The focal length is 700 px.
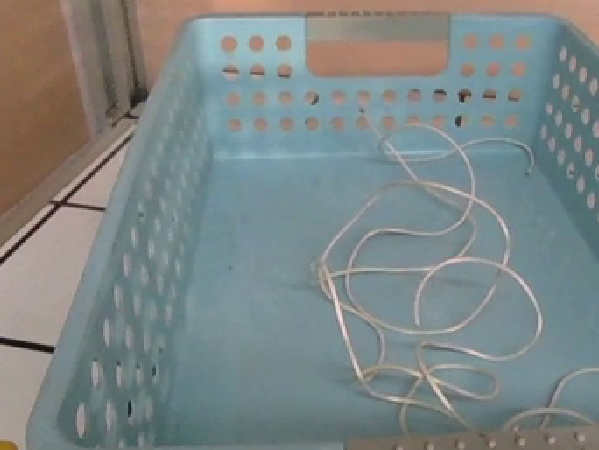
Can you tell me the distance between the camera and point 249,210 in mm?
359

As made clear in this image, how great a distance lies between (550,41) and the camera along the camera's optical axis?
0.37 meters

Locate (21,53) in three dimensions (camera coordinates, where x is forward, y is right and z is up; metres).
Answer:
(0.456, -0.176, 0.109)

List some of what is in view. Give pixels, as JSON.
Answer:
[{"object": "thin white cable", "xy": [415, 275]}]

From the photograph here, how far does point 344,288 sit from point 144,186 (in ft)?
0.33

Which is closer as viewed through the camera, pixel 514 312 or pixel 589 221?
pixel 514 312

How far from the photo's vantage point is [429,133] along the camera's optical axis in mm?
396

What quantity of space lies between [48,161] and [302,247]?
23.8 cm

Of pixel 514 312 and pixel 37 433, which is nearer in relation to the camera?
pixel 37 433

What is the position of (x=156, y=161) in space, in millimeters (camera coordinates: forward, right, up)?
(273, -54, 24)

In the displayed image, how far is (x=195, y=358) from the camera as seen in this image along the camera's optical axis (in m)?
0.27

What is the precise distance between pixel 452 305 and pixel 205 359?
10.5cm

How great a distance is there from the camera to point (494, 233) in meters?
0.34

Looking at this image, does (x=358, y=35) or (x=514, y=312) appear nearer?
(x=514, y=312)

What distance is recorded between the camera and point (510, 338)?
275 mm

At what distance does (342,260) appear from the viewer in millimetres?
323

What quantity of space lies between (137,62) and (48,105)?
8.7cm

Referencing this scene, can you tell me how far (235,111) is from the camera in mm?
393
